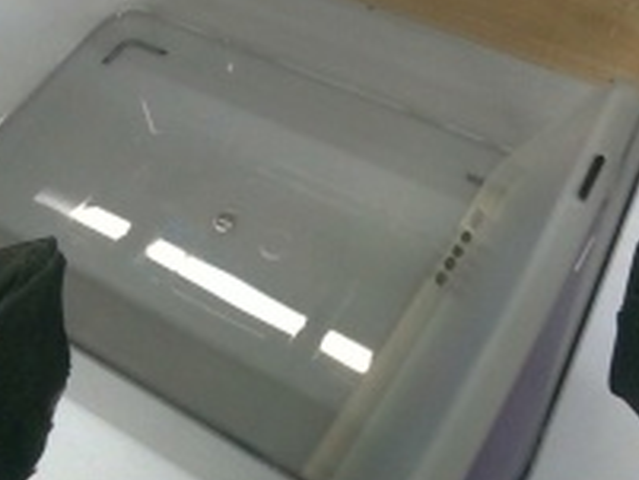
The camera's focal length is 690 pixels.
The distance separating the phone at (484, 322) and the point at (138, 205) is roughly 13.6 cm.
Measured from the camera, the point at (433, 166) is 27.5 cm away.
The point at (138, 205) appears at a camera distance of 26.4 cm.
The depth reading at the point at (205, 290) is 24.6 cm.
